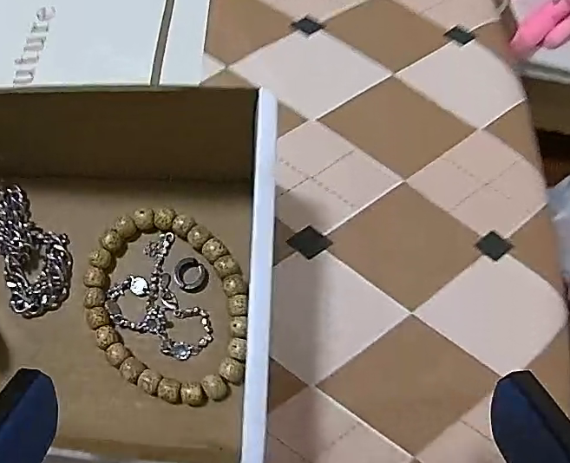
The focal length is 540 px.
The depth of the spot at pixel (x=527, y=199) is 24 cm.
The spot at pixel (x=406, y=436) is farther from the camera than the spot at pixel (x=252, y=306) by 6 cm.
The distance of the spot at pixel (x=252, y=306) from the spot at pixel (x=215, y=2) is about 20 cm.
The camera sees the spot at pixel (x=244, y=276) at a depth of 22 cm.
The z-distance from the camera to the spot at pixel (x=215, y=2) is 28 cm.
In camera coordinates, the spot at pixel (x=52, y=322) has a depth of 21 cm.
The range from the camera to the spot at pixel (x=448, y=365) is 21 cm.
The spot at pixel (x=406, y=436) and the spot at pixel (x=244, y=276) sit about 9 cm from each other.
